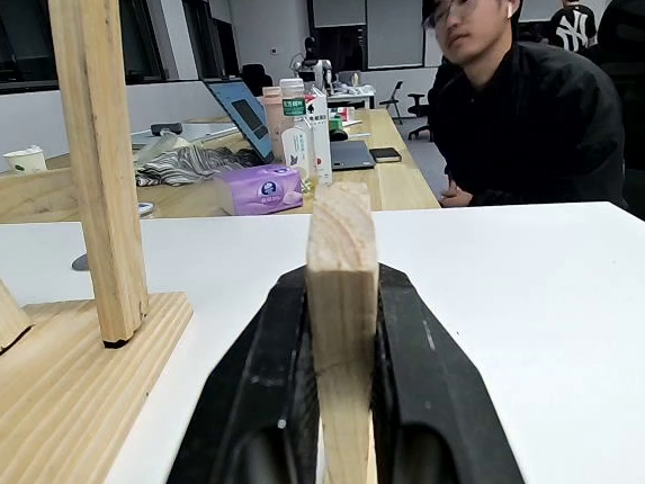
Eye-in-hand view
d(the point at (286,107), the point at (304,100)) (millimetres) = 40
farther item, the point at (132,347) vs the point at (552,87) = point at (552,87)
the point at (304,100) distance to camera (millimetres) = 652
